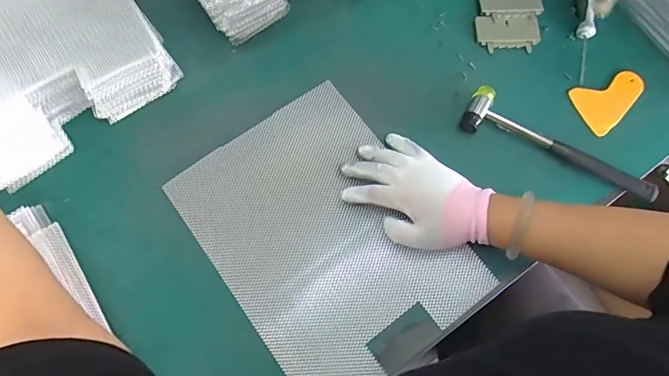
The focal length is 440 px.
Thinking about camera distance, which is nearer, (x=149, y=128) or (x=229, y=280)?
(x=229, y=280)

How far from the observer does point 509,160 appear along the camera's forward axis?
1.880ft

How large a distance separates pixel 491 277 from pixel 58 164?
53.8cm

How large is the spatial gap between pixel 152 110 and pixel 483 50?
17.53 inches

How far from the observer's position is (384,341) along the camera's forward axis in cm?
48.5

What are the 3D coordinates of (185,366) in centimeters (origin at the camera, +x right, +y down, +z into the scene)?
(-15.1, 18.1, 45.8)

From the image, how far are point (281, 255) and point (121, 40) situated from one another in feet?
1.034

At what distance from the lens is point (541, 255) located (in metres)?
0.453

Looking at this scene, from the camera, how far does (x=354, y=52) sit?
628mm

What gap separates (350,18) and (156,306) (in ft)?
1.480

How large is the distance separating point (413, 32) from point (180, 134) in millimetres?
341

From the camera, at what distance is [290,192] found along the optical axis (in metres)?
0.547

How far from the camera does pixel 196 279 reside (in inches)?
19.93

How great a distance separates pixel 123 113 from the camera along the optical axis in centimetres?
57.8

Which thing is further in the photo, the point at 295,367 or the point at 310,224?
the point at 310,224

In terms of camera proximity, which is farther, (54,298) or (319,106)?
(319,106)

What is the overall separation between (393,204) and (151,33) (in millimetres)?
349

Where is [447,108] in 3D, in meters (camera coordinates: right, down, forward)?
(0.150, -0.106, 0.578)

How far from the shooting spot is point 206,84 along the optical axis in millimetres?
596

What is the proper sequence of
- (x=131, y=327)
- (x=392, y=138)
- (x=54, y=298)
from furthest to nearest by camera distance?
(x=392, y=138)
(x=131, y=327)
(x=54, y=298)

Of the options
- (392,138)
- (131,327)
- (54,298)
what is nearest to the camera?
(54,298)

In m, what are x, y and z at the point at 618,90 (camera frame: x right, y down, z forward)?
(0.380, -0.130, 0.575)

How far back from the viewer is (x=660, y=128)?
0.676 meters
